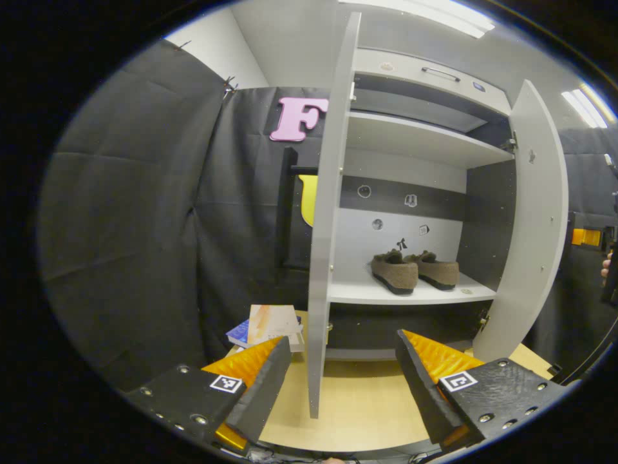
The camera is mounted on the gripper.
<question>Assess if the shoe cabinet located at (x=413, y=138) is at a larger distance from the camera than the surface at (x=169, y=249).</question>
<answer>No</answer>
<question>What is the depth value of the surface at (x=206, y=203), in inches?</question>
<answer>About 39.9 in.</answer>
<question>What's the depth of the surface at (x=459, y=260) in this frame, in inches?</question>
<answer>The camera is 24.6 in from the surface at (x=459, y=260).</answer>
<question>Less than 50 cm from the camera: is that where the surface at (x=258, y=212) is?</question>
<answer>No</answer>
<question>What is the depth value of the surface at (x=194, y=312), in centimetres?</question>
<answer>Estimated at 95.4 cm.</answer>
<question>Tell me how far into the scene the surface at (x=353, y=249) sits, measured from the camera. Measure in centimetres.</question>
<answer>It's roughly 70.6 cm from the lens.</answer>
